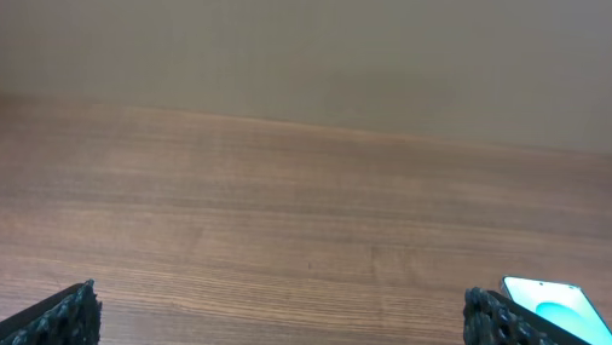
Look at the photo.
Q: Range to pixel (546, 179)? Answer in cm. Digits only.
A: 55
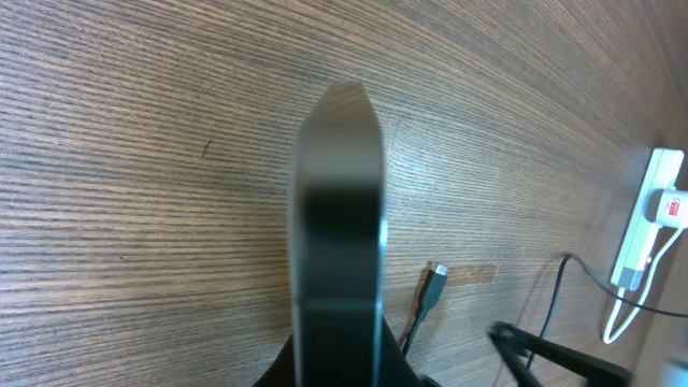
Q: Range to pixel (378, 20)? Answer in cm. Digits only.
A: 17
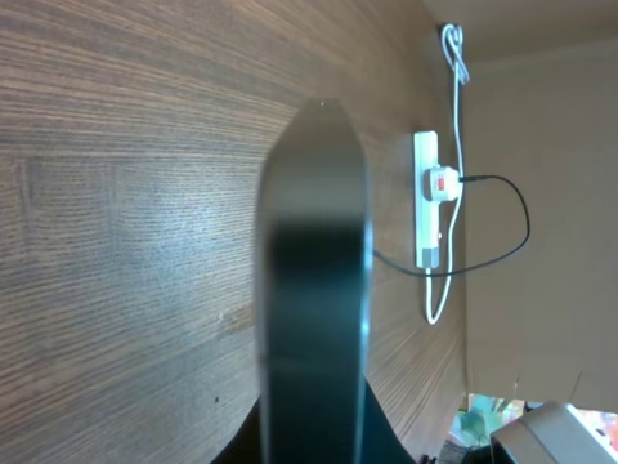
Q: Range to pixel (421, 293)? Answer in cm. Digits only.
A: 64
